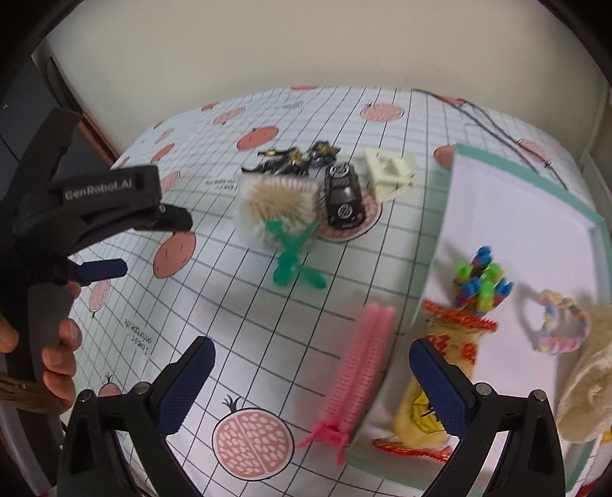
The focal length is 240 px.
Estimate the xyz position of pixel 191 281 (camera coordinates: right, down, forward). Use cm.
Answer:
(-11.9, 1.1, 21.4)

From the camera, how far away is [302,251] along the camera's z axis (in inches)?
7.84

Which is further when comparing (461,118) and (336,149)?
(461,118)

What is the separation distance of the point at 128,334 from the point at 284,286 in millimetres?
198

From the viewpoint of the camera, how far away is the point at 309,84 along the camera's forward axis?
0.416 meters

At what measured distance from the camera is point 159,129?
21.57 inches

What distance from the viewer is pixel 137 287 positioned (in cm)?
23.2

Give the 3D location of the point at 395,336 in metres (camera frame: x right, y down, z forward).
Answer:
(0.059, 0.046, 0.151)

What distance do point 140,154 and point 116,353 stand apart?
1.893 ft

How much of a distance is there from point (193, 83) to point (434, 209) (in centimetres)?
76.1

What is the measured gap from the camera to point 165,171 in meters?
0.355

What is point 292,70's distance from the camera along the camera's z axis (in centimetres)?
39.4

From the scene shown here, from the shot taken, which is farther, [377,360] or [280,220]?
[280,220]

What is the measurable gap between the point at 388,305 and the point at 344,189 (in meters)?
0.101

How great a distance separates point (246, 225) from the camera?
0.190 m

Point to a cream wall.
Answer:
[306,42]

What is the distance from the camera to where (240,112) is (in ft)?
1.294

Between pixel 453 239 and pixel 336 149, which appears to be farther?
pixel 336 149
